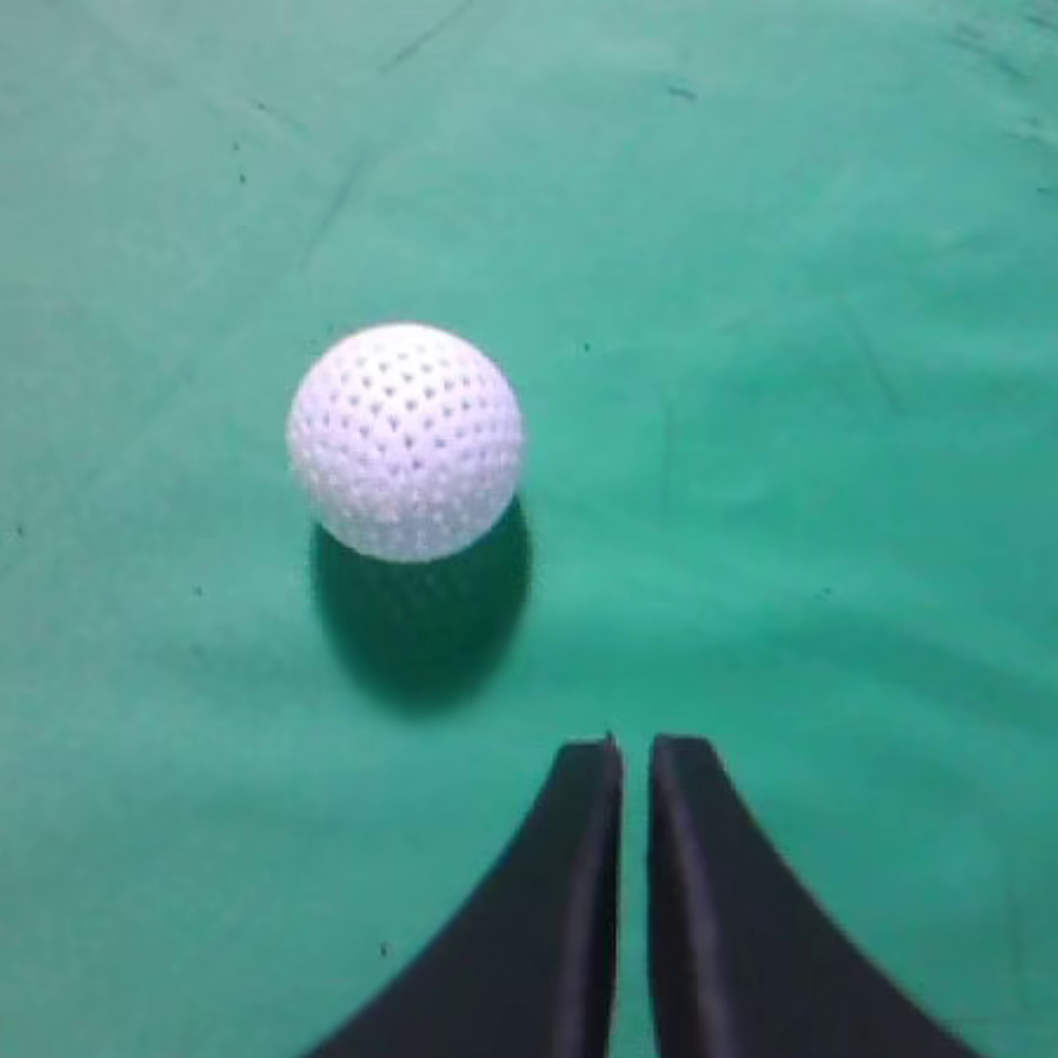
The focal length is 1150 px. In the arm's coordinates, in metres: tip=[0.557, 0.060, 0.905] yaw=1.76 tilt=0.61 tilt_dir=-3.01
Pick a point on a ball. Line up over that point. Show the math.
Ball: at (405, 424)
Where the gripper would land: (616, 822)
Gap right in the image ≈ -0.035 m
Gap up in the image ≈ 0.061 m
Image right, in the arm's axes = (cos(yaw), sin(yaw)) = (cos(1.76), sin(1.76)) = (-0.188, 0.982)
Image up, in the arm's axes = (-sin(yaw), cos(yaw)) = (-0.982, -0.188)
Move = gap right × image right + gap up × image up = -0.035 × (-0.188, 0.982) + 0.061 × (-0.982, -0.188) = (-0.053, -0.046) m
Goal = tip + move = (0.557, 0.060) + (-0.053, -0.046) = (0.504, 0.014) m
Distance to move = √((-0.053)² + (-0.046)²) = 0.070 m
Lined up before the move (within 0.02 m)? 0.070 ≥ 0.02, so no
